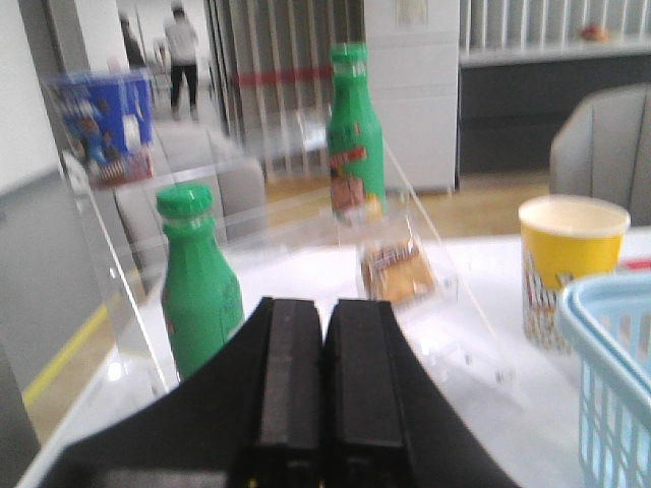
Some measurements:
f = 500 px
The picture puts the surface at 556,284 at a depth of 0.595m.
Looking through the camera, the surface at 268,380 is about 0.084m away.
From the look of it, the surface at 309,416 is 0.078m from the camera.
